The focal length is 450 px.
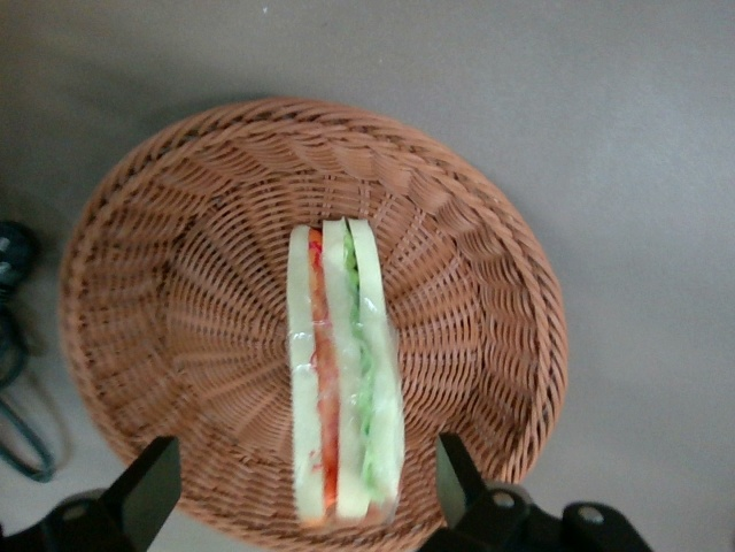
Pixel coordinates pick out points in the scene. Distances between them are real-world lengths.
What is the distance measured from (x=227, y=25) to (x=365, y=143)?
11.4 centimetres

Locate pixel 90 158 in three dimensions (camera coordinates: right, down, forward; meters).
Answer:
(-0.177, -0.078, 0.280)

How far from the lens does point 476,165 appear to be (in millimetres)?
259

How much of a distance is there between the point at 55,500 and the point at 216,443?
0.20 m

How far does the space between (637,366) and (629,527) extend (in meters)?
0.23

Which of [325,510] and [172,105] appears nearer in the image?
[325,510]

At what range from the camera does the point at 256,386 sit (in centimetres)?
31.1

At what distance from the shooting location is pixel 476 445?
28.6 cm

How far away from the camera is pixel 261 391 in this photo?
31.1 cm

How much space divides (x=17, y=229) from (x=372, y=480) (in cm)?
28.1

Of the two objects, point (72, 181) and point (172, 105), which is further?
point (72, 181)

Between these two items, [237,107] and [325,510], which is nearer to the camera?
[325,510]

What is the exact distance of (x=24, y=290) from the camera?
1.049 ft

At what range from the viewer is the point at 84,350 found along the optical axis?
26.8cm

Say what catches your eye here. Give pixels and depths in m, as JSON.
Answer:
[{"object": "basket", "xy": [172, 299], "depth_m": 0.295}]

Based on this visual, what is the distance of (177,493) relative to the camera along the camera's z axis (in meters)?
0.14

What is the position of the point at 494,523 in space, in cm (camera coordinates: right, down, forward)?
(2.8, 5.4, 9.9)

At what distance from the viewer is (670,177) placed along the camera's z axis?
0.25 m
